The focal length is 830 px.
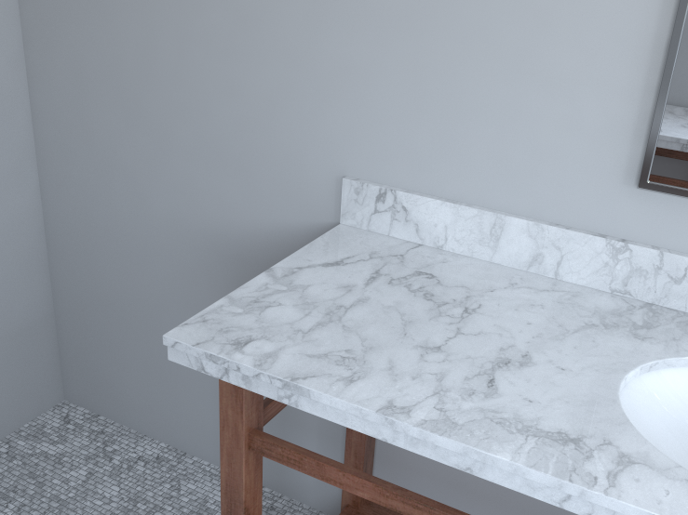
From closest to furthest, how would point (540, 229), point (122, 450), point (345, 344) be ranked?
1. point (345, 344)
2. point (540, 229)
3. point (122, 450)

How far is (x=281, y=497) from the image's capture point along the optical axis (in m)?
2.31

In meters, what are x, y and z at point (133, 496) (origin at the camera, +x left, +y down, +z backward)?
(0.59, 0.67, -2.28)

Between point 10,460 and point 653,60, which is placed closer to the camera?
point 653,60

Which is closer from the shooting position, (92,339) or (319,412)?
(319,412)

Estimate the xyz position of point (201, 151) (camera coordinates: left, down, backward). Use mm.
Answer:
(352, -260, -2040)

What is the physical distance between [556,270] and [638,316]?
0.63ft

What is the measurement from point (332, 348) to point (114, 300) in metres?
1.20

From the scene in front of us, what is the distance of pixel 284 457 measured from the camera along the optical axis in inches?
55.6

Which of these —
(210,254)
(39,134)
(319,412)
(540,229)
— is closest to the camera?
(319,412)

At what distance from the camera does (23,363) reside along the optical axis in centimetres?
248

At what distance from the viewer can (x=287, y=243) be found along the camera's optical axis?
201 centimetres

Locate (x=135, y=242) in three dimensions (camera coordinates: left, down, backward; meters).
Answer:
(0.57, -0.04, -2.26)

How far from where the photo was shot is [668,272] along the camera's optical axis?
1.56 metres

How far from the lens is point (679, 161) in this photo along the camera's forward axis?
148cm

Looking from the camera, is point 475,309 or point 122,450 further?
point 122,450

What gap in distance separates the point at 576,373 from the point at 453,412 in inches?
9.9

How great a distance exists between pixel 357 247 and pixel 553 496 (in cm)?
78

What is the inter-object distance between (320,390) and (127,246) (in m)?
1.19

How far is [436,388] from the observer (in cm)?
129

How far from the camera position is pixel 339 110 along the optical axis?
181cm

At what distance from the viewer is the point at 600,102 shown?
1540 millimetres

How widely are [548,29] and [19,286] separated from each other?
1.66 metres
